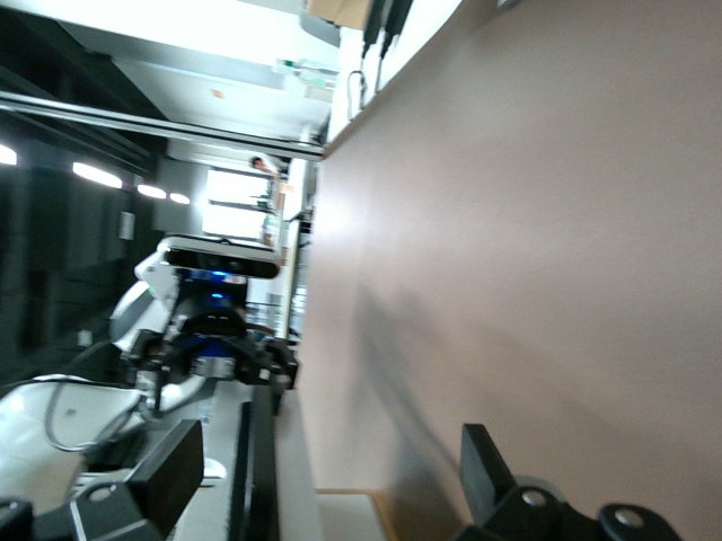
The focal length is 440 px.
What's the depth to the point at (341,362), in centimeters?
79.0 centimeters
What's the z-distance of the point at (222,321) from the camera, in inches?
16.3 inches
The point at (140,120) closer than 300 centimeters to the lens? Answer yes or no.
yes
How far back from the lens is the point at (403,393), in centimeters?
46.3 centimeters
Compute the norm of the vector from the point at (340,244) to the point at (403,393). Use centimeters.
51.9 centimeters
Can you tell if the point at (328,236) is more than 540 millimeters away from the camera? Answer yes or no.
yes
